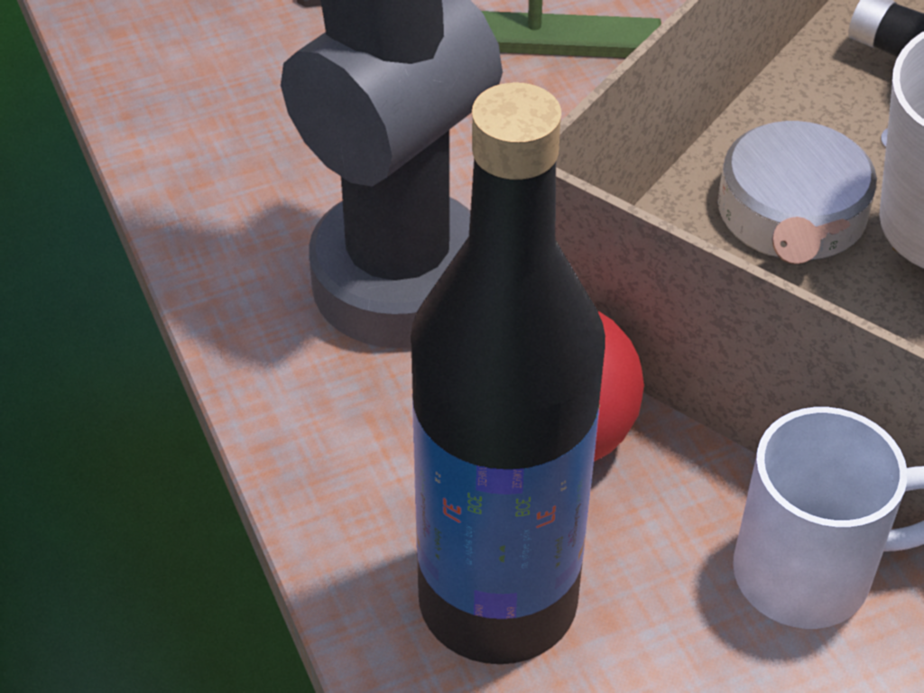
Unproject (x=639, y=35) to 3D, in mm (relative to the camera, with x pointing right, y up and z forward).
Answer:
(111, 195, 1042)

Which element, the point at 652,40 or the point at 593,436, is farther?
the point at 652,40

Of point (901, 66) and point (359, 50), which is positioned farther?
point (901, 66)

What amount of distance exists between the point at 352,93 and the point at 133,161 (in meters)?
0.263

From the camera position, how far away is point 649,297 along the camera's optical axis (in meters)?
0.818

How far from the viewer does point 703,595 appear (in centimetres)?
78.9

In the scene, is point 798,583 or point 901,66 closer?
point 798,583

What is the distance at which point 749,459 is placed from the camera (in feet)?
2.761

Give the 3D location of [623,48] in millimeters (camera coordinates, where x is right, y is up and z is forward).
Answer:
(100, 186, 1039)

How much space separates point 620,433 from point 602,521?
0.046m

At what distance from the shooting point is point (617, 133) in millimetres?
884

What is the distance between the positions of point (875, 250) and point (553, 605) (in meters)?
0.320

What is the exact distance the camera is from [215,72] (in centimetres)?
103.6

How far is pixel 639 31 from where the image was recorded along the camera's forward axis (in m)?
1.045

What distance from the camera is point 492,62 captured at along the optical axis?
31.56 inches

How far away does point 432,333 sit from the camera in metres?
0.629

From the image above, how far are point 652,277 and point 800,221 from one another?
0.134 m
